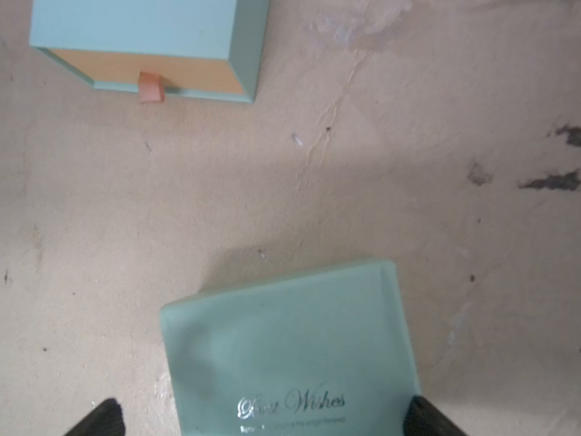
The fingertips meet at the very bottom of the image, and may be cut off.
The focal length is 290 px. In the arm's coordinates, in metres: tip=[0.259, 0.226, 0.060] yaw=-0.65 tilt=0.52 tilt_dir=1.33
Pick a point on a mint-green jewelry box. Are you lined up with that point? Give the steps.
Mint-green jewelry box: at (291, 354)
Where the gripper would land: (272, 400)
Gap right in the image ≈ 0.007 m
Gap up in the image ≈ 0.017 m
Image right, in the arm's axes = (cos(yaw), sin(yaw)) = (cos(-0.65), sin(-0.65)) = (0.796, -0.605)
Image up, in the arm's axes = (-sin(yaw), cos(yaw)) = (0.605, 0.796)
Move = gap right × image right + gap up × image up = 0.007 × (0.796, -0.605) + 0.017 × (0.605, 0.796) = (0.016, 0.009) m
Goal = tip + move = (0.259, 0.226) + (0.016, 0.009) = (0.275, 0.235) m
Length of the move = √(0.016² + 0.009²) = 0.018 m
Lined up (within 0.02 m)? 0.018 < 0.02, so yes
